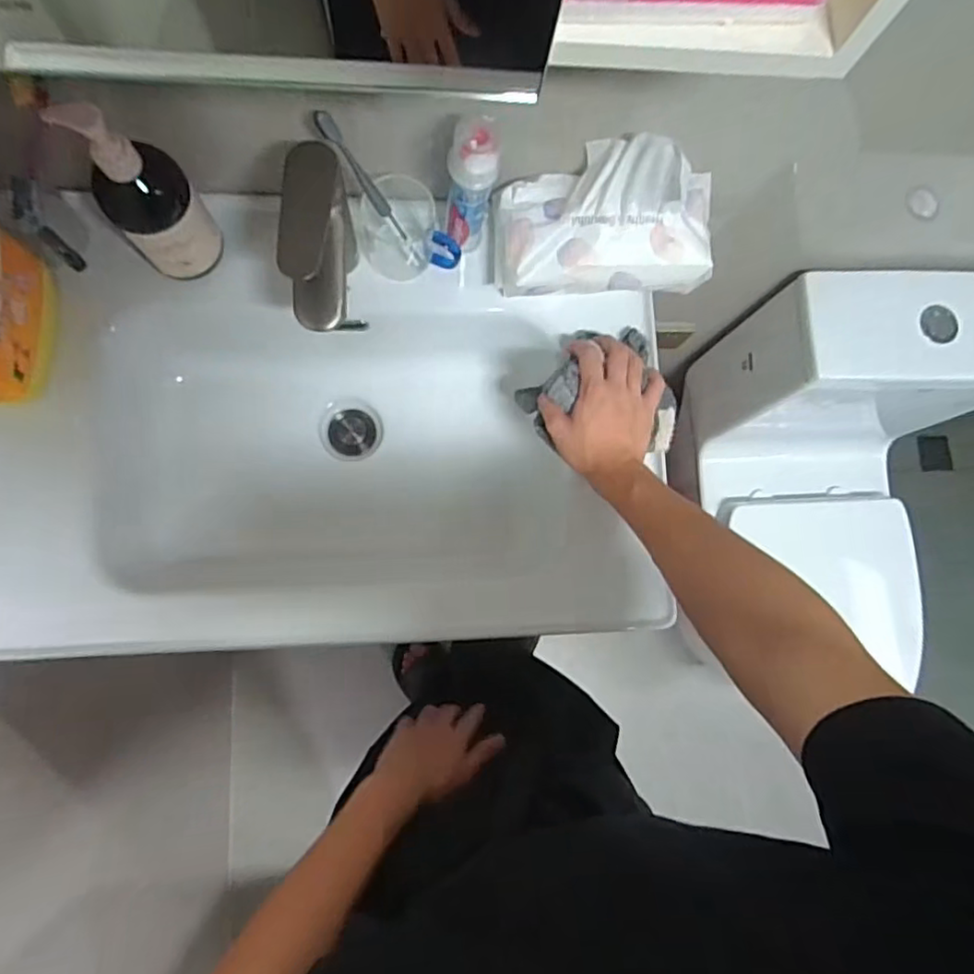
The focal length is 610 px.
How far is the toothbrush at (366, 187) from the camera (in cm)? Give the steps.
Edges: (315, 110), (420, 267)
True size across the view ≈ 17.7 cm
Size in the image = √((420 − 315)² + (267 − 110)²) = 189 px
Distance = focal length × true size / size in the image = 610 × 17.7 / 189 = 57.1 cm
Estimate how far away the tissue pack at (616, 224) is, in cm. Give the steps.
Edges: (493, 213), (710, 213)
True size across the view ≈ 21.2 cm
Size in the image = 710 − 493 = 217 px
Distance = focal length × true size / size in the image = 610 × 21.2 / 217 = 59.6 cm
